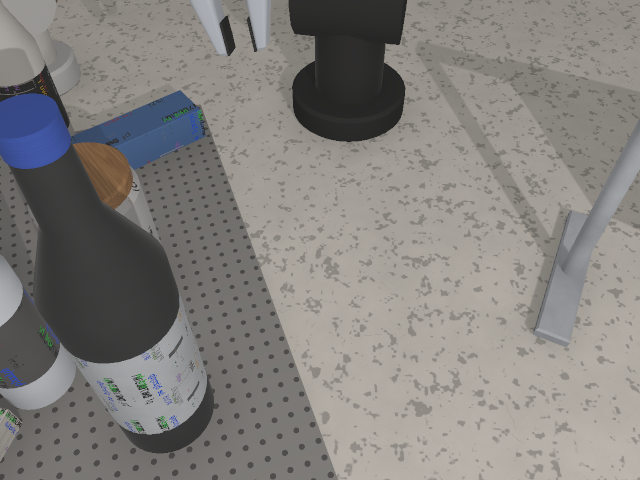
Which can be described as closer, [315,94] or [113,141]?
[113,141]

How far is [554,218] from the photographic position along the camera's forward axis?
24.07 inches

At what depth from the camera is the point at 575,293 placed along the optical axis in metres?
0.54

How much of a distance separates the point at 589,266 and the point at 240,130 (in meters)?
0.42

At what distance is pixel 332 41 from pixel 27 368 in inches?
16.93

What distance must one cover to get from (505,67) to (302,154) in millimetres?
322

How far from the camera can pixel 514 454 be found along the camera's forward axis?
45.5 centimetres

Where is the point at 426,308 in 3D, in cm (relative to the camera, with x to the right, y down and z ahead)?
(9.9, 6.4, 54.1)

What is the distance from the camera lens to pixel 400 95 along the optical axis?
0.69 m

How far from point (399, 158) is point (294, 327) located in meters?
0.25

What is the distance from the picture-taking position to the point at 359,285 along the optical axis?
1.830ft

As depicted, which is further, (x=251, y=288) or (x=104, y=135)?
(x=104, y=135)

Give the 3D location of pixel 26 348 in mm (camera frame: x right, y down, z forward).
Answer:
(-215, 80, 425)

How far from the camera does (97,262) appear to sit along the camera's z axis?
295mm

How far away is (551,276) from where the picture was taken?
551 millimetres

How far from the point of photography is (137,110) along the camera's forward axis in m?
0.66
